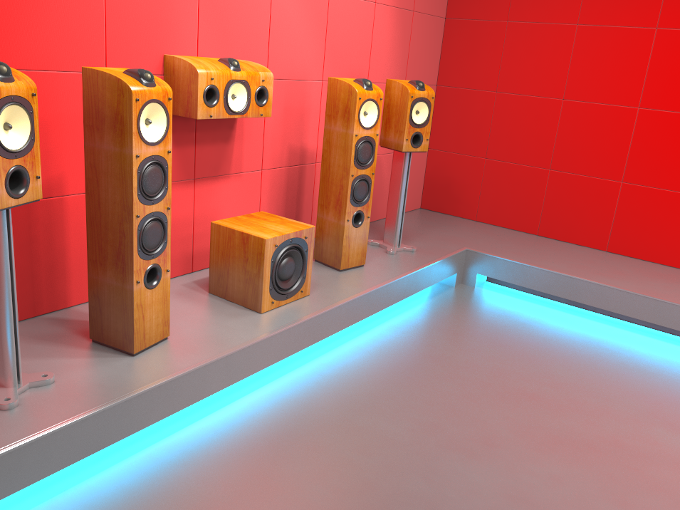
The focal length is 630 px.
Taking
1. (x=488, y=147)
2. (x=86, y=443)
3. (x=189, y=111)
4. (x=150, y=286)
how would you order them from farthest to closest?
(x=488, y=147), (x=189, y=111), (x=150, y=286), (x=86, y=443)

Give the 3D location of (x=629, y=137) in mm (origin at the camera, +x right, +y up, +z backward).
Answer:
(1948, 788, -4260)

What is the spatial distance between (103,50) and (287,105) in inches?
48.0

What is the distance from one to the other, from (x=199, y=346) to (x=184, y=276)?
31.9 inches

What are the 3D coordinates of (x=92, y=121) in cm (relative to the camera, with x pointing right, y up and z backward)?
(-87, 47, -220)

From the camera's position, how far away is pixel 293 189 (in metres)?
3.84

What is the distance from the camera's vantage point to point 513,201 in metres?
4.81

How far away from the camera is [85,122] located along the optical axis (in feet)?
7.27

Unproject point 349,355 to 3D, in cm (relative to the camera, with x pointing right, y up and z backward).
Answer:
(5, -50, -312)

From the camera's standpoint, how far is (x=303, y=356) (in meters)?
3.07

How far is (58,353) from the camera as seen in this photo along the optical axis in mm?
2360

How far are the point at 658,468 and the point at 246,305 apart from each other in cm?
183

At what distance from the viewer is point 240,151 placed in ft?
11.1

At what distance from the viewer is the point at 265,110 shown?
10.3 feet

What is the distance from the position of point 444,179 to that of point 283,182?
1815 millimetres

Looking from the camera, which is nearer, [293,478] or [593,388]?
[293,478]

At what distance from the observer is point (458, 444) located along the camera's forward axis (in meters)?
2.48

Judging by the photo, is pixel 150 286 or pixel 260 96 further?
pixel 260 96

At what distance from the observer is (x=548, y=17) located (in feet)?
14.5

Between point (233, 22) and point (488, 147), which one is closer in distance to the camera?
point (233, 22)

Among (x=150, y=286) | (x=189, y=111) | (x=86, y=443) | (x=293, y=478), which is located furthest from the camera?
(x=189, y=111)

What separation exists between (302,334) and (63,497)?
1.20m

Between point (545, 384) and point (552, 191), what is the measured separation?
201 centimetres
